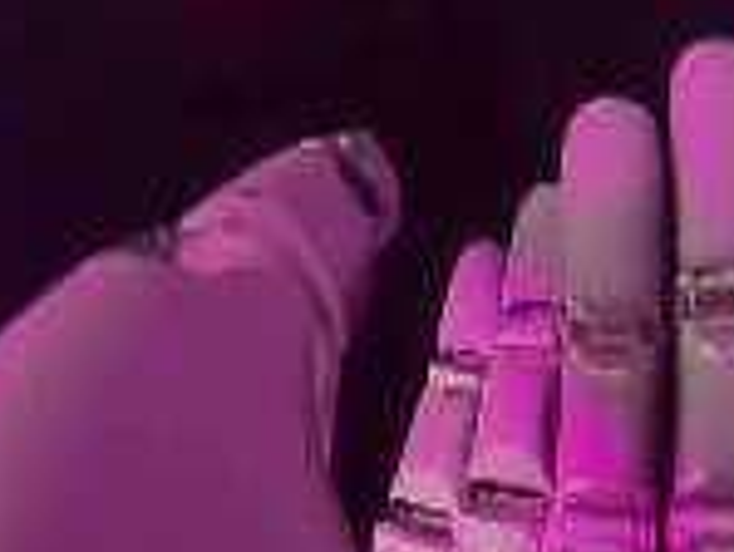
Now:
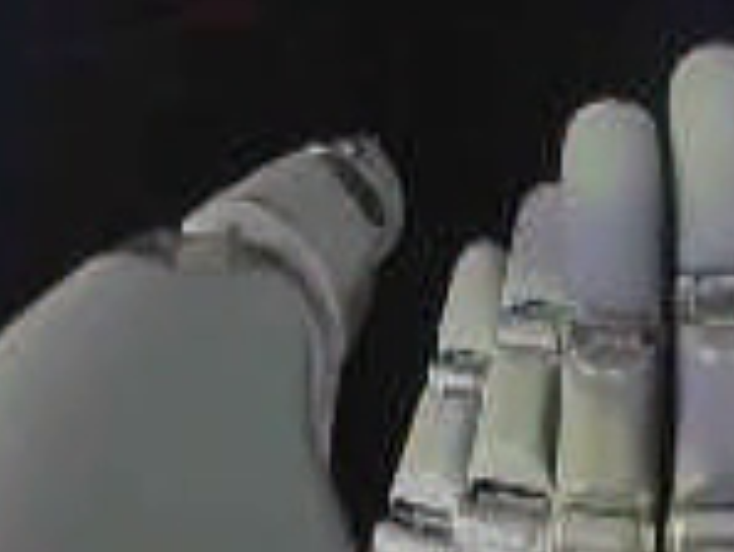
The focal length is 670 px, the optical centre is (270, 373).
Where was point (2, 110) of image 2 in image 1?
[1, 58]
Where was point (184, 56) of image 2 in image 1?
[183, 6]
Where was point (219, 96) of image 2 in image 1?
[216, 45]
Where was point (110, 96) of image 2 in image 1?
[109, 44]
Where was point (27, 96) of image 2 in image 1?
[26, 44]
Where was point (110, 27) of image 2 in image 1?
out of view
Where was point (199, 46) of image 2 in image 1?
out of view
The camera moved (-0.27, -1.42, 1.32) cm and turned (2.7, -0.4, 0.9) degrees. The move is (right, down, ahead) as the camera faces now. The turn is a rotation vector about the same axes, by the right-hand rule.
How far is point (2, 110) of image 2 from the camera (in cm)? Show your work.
Same point in image 1: (1, 58)
Lens distortion: too large to triangulate
Depth by eye ≈ 99.3 cm
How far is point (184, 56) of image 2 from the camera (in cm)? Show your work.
Same point in image 1: (183, 6)
Lens distortion: too large to triangulate
Depth by eye ≈ 88.4 cm
